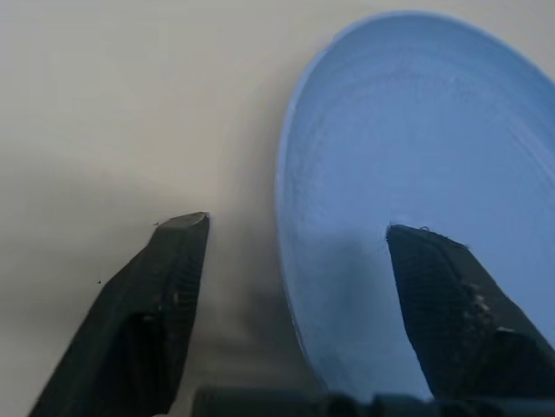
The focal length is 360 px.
> distance from the point at x=178, y=367 to the point at x=466, y=49 in inches?
Approximately 7.1 in
> In this picture, how far from the camera is the point at x=167, y=263 in inches?
Approximately 2.8 in
> In the actual world, the point at x=83, y=229 is how far from the point at x=104, y=195 in inches?
Approximately 0.4 in
